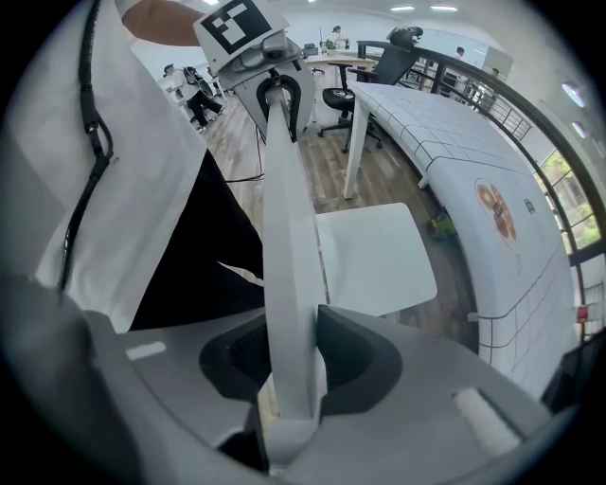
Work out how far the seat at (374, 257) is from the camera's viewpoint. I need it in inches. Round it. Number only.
18
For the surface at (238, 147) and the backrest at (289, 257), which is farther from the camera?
surface at (238, 147)
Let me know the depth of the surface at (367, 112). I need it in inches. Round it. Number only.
18
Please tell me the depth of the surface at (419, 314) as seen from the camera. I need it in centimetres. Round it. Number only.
69
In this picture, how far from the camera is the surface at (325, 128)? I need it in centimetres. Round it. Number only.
140
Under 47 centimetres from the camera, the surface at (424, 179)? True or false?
False.
